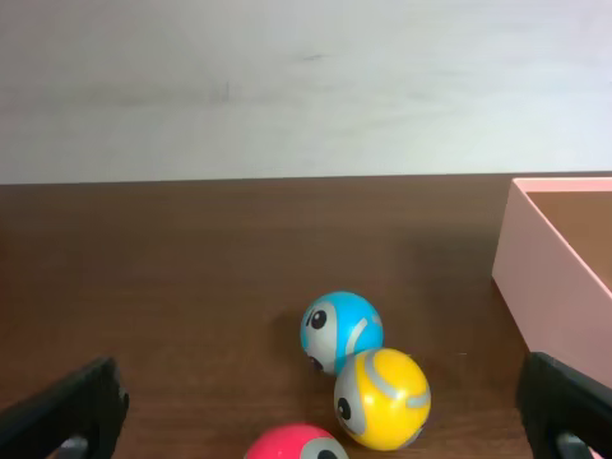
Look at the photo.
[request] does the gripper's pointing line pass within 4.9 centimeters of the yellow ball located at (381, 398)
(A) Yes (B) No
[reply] (B) No
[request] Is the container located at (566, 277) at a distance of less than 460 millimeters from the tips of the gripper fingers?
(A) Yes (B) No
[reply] (A) Yes
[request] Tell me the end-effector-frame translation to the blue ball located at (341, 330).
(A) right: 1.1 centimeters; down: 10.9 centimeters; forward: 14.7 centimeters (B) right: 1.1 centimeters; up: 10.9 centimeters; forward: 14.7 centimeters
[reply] (A) right: 1.1 centimeters; down: 10.9 centimeters; forward: 14.7 centimeters
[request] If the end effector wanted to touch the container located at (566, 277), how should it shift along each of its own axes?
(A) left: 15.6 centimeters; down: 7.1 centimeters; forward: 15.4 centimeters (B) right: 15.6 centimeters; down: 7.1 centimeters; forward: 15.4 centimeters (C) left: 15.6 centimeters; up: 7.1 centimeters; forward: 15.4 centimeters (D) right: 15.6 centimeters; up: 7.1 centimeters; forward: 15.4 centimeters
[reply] (B) right: 15.6 centimeters; down: 7.1 centimeters; forward: 15.4 centimeters
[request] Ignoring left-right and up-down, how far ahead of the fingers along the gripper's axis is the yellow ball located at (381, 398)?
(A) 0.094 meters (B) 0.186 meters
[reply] (A) 0.094 meters
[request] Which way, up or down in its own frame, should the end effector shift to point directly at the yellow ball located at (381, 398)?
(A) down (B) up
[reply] (A) down
